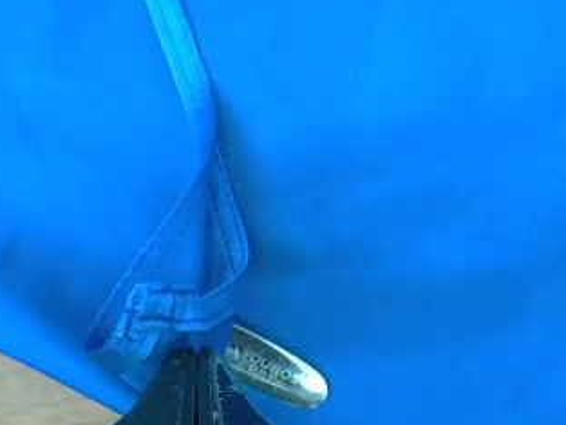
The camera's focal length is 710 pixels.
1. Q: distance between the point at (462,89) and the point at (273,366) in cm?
~9 centimetres
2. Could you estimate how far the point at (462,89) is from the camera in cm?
I'd estimate 20 centimetres.
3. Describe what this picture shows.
A dark gripper tip is over a blue fabric item with a stitched strap, next to a shiny metal piece, with a bit of wood-like surface in the lower left corner.
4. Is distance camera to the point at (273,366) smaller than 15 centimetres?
No
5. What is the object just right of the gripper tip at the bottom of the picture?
It is a shiny, rounded metal piece with lettering stamped on it.
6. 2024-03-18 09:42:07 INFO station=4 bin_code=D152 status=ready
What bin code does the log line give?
The bin code is D152.
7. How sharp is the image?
Somewhat soft and slightly blurry.
